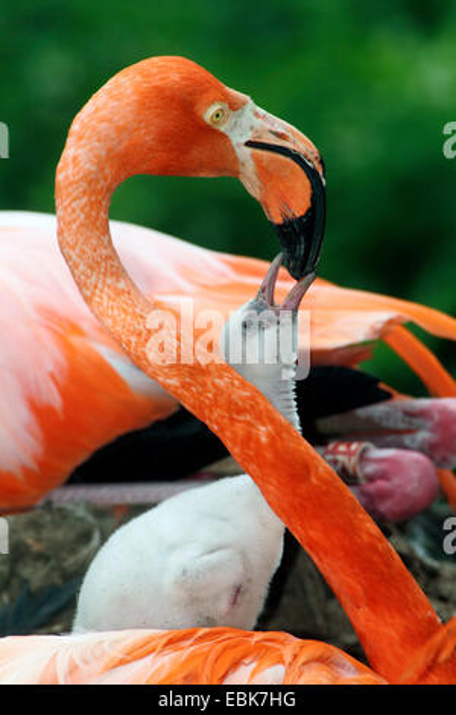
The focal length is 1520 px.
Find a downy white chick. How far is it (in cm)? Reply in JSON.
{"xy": [207, 521], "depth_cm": 91.1}
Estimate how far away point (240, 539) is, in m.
0.901
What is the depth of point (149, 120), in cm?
86.3
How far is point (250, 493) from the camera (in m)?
0.907
